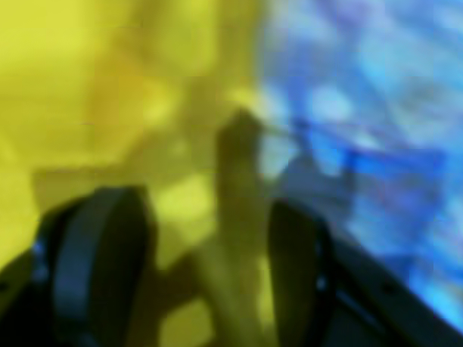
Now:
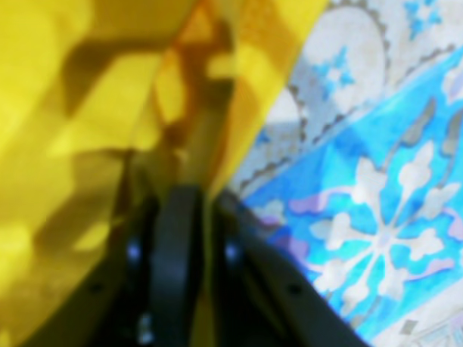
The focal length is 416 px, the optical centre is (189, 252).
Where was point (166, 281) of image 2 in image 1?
moved
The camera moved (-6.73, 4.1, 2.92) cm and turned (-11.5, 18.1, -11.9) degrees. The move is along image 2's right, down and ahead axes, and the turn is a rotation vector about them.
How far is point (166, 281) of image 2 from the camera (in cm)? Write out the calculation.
Same point in image 1: it moved, so can't triangulate
Depth by eye ≈ 8.4 cm
